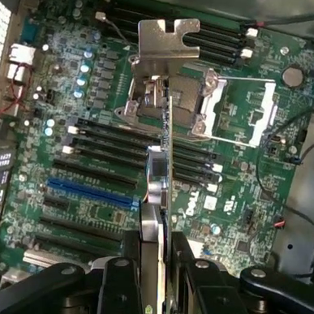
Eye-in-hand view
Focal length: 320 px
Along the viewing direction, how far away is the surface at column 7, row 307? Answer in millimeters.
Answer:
about 80 mm
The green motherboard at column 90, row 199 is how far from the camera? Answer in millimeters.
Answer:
about 331 mm
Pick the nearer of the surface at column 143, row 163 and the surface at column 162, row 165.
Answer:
the surface at column 162, row 165
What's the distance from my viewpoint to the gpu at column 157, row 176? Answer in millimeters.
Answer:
about 151 mm
